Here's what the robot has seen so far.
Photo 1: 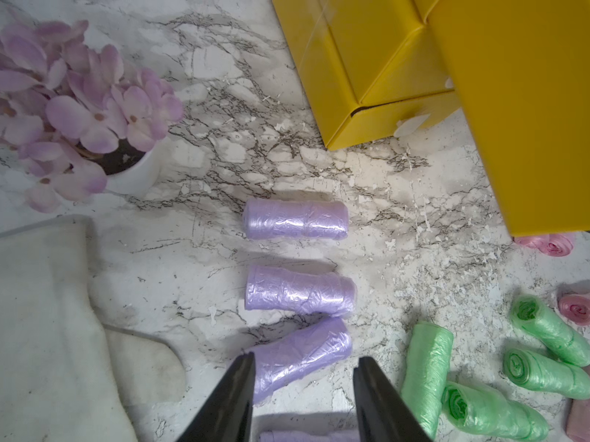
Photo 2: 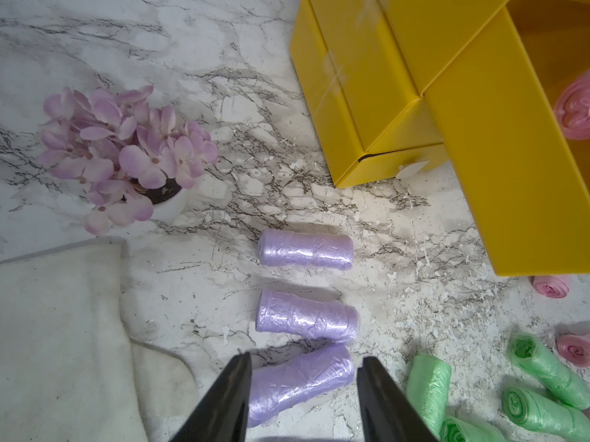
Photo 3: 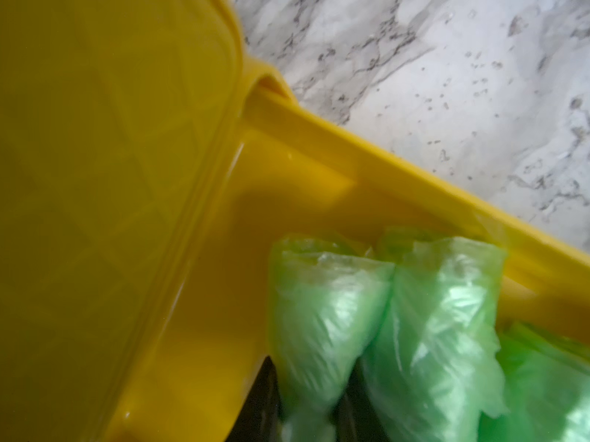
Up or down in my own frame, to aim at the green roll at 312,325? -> up
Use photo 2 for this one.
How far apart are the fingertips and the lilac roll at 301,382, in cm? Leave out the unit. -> 14.8
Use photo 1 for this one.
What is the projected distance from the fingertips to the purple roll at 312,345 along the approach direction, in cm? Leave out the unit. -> 8.4
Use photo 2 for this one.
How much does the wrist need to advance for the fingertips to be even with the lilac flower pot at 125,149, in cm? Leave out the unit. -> 9.1
